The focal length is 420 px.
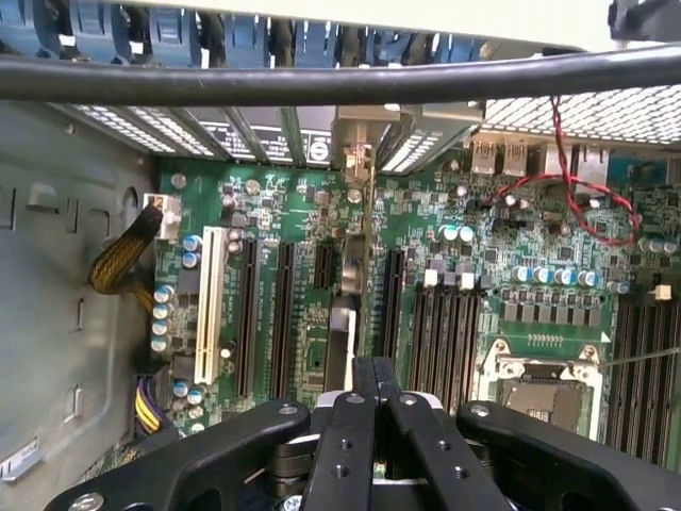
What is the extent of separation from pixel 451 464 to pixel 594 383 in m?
0.218

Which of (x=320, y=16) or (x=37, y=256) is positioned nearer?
(x=320, y=16)

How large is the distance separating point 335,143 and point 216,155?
0.272ft

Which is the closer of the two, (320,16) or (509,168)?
(320,16)

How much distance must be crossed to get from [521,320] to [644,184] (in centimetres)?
10.8

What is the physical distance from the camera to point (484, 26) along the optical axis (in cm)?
9.0

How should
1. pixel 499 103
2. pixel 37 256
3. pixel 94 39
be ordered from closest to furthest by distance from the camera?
1. pixel 94 39
2. pixel 37 256
3. pixel 499 103

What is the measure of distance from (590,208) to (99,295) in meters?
0.265

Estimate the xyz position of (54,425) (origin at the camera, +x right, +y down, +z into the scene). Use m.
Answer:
(-0.117, 0.067, 0.169)

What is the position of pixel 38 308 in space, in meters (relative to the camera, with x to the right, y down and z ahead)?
(-0.112, 0.018, 0.154)

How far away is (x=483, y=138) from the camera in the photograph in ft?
0.726

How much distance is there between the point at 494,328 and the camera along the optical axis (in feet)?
0.809

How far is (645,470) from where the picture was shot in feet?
0.257

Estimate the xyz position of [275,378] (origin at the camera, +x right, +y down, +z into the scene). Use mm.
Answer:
(-37, 67, 239)

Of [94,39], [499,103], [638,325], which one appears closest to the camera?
[94,39]

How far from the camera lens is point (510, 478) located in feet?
0.325

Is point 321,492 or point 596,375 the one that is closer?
point 321,492

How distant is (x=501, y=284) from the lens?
24.7cm

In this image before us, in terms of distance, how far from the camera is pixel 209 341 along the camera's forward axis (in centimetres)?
23.1

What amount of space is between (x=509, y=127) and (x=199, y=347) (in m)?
0.197

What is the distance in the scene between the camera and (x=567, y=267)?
9.77 inches

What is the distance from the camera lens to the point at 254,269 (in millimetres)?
234
